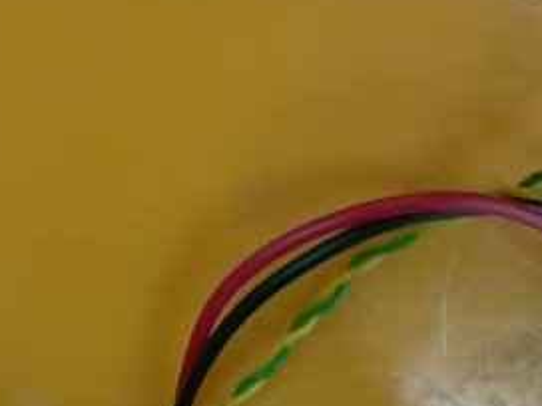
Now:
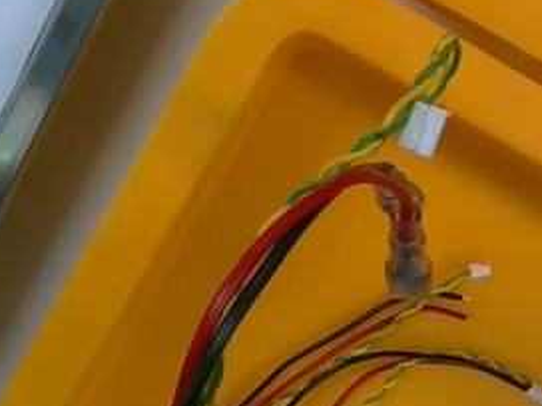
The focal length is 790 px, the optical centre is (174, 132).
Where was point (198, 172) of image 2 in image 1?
out of view
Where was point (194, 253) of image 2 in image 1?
out of view
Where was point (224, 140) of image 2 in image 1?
out of view
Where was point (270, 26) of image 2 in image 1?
out of view
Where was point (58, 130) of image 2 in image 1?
out of view
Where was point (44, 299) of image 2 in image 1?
out of view
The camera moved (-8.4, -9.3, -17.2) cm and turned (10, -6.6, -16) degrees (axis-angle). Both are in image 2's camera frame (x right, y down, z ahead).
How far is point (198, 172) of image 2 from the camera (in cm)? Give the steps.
In image 1: out of view, so can't triangulate
Depth by eye ≈ 19.2 cm
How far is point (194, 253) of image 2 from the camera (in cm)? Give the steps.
In image 1: out of view, so can't triangulate
Depth by eye ≈ 26.3 cm
